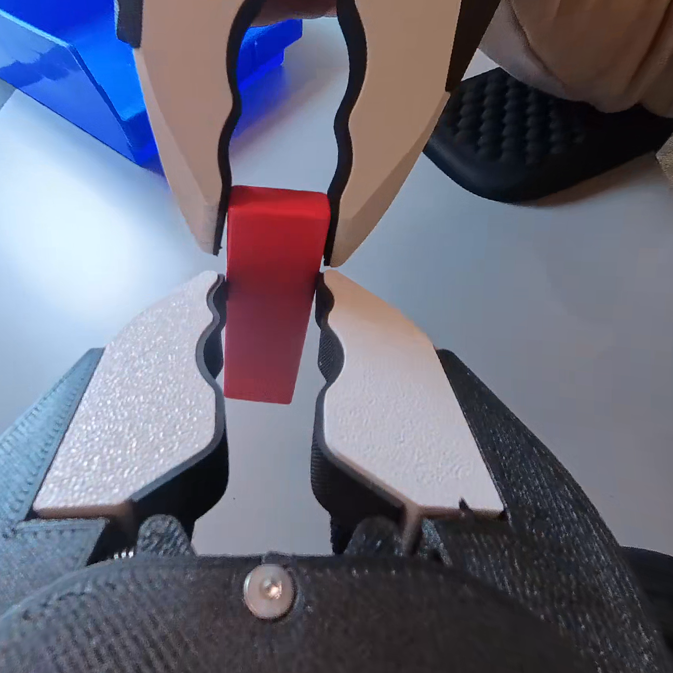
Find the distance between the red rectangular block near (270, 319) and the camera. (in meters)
0.140

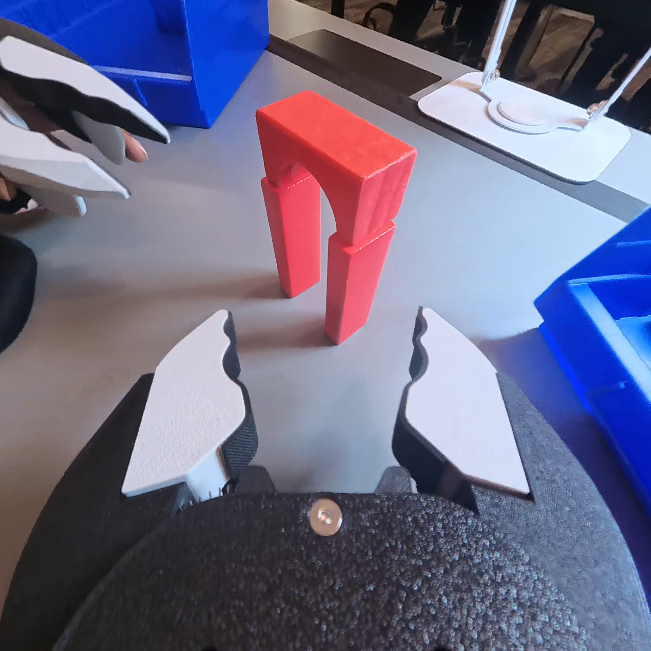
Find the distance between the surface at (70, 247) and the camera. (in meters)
0.230

